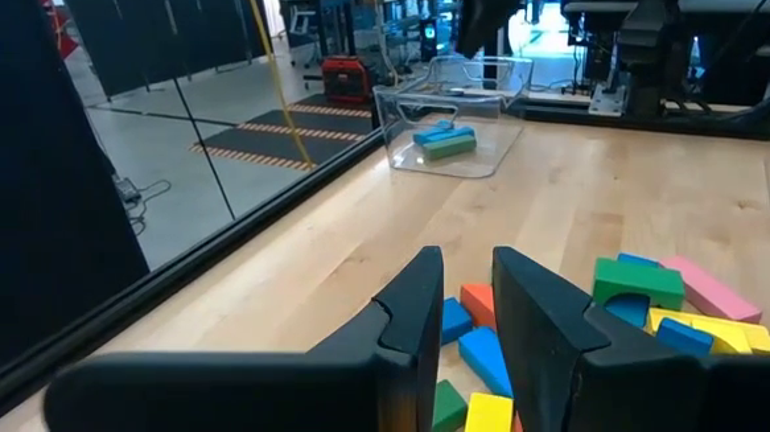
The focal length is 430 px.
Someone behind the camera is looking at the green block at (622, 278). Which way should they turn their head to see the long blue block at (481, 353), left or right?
left

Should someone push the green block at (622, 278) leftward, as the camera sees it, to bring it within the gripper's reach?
yes

